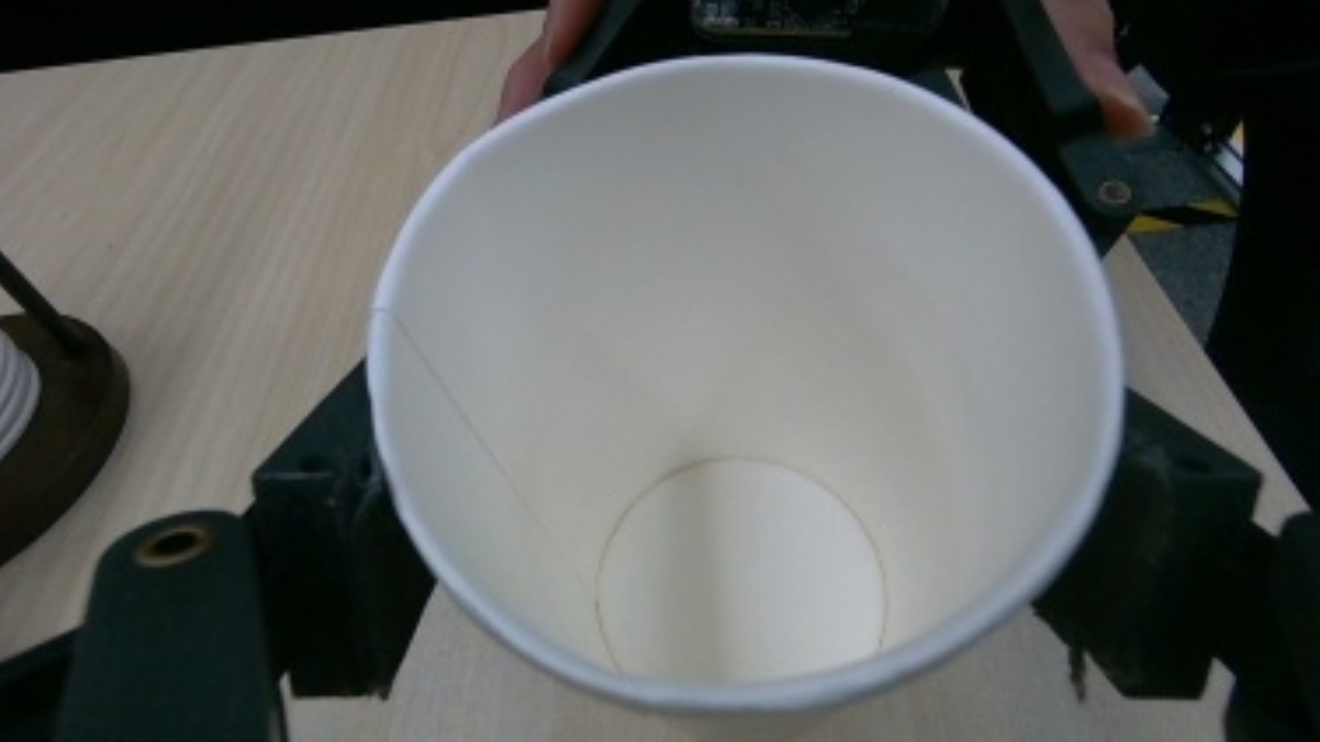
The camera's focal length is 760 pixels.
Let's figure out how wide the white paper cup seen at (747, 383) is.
Just about 0.064 m.
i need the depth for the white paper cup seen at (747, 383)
Close to 0.128 m.
